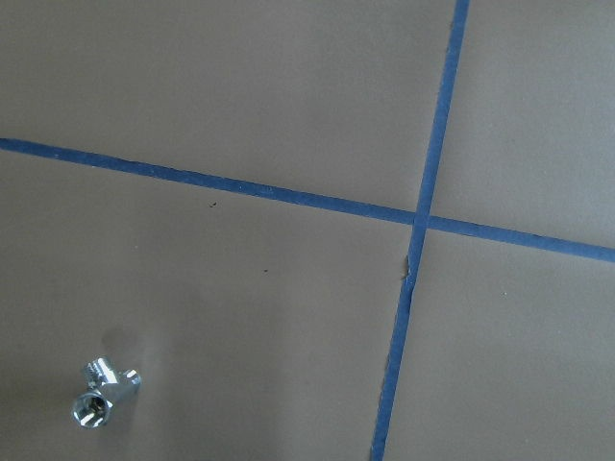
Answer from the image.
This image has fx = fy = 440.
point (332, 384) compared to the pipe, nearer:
the pipe
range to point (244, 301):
34.2 cm
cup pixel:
can't see any cup
